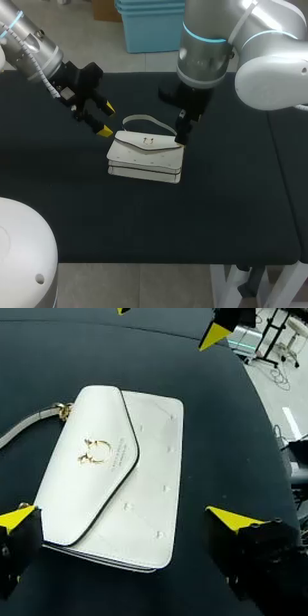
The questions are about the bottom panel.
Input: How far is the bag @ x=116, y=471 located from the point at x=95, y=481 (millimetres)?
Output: approx. 22 mm
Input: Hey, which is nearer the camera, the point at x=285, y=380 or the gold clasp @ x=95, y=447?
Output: the gold clasp @ x=95, y=447
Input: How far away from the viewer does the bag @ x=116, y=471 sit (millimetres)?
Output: approx. 216 mm
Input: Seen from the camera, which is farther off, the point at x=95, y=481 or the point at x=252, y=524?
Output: the point at x=95, y=481
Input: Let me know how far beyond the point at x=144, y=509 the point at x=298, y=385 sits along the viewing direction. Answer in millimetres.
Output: approx. 1922 mm
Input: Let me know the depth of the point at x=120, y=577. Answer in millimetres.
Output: approx. 227 mm
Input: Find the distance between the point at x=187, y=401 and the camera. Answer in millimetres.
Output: approx. 381 mm
